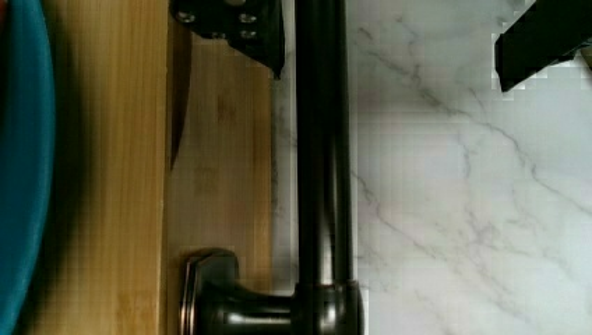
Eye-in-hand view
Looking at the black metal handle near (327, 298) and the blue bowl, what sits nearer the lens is the blue bowl.
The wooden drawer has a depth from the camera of 0.138m.
